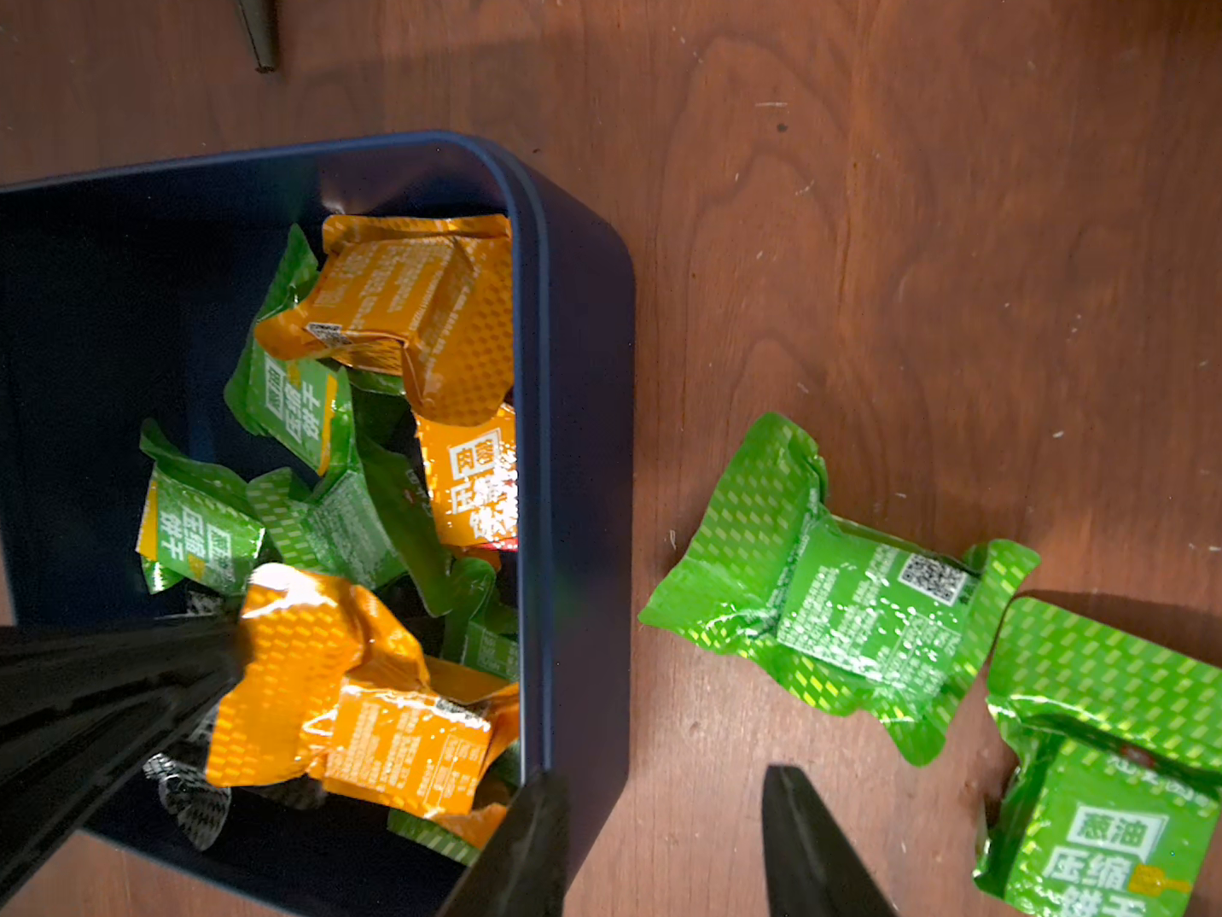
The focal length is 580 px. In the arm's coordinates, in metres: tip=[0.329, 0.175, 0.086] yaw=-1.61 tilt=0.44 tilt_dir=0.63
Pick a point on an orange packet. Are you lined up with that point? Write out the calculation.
Orange packet: pixel (347, 709)
Where the gripper would land: (747, 651)
Gap right in the picture ≈ -0.109 m
Gap up in the picture ≈ -0.019 m
Picture right, in the arm's axes = (cos(yaw), sin(yaw)) = (cos(-1.61), sin(-1.61)) = (-0.039, -0.999)
Picture up, in the arm's axes = (-sin(yaw), cos(yaw)) = (0.999, -0.039)
Move = gap right * picture right + gap up * picture up = -0.109 * (-0.039, -0.999) + (-0.019) * (0.999, -0.039) = (-0.015, 0.110) m
Target = tip + move = (0.329, 0.175) + (-0.015, 0.110) = (0.314, 0.285) m
Length of the move = sqrt((-0.015)^2 + 0.110^2) = 0.111 m
Lined up (within 0.02 m)? 0.111 >= 0.02, so no
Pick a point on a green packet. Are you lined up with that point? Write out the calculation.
Green packet: pixel (864, 621)
Where the gripper would land: (747, 651)
Gap right in the picture ≈ 0.030 m
Gap up in the picture ≈ 0.013 m
Picture right, in the arm's axes = (cos(yaw), sin(yaw)) = (cos(-1.61), sin(-1.61)) = (-0.039, -0.999)
Picture up, in the arm's axes = (-sin(yaw), cos(yaw)) = (0.999, -0.039)
Move = gap right * picture right + gap up * picture up = 0.030 * (-0.039, -0.999) + 0.013 * (0.999, -0.039) = (0.012, -0.030) m
Target = tip + move = (0.329, 0.175) + (0.012, -0.030) = (0.341, 0.145) m
Length of the move = sqrt(0.012^2 + (-0.030)^2) = 0.032 m
Lined up (within 0.02 m)? 0.032 >= 0.02, so no
